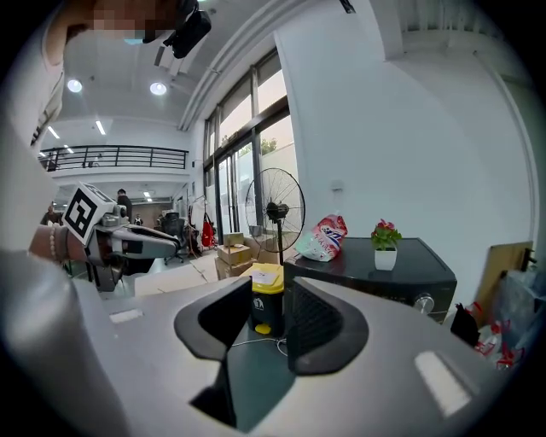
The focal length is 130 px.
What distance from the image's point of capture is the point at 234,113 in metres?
2.458

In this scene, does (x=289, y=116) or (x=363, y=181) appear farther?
(x=289, y=116)

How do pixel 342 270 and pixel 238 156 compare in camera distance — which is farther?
pixel 238 156

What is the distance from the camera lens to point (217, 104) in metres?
2.888

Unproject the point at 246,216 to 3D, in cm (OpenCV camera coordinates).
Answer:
(-43.2, 5.1, 231.0)

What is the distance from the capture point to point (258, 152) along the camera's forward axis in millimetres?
2032

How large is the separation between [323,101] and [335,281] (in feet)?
4.790

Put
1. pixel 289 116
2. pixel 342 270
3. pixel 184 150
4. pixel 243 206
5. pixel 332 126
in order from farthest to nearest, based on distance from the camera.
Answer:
pixel 184 150 → pixel 243 206 → pixel 289 116 → pixel 332 126 → pixel 342 270

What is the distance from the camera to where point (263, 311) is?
0.835 meters

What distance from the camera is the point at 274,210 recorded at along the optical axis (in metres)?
1.146

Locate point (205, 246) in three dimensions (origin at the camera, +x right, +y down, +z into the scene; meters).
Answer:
(-1.504, 0.751, 2.718)

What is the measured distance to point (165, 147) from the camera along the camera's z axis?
3.237 m

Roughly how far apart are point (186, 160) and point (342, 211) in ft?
15.888

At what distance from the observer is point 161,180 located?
327.3 cm

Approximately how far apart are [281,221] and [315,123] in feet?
3.335

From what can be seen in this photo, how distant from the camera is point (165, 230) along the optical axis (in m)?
2.206

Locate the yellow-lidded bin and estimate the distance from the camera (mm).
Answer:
[266,294], 773 mm

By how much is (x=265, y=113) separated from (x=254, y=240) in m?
1.938
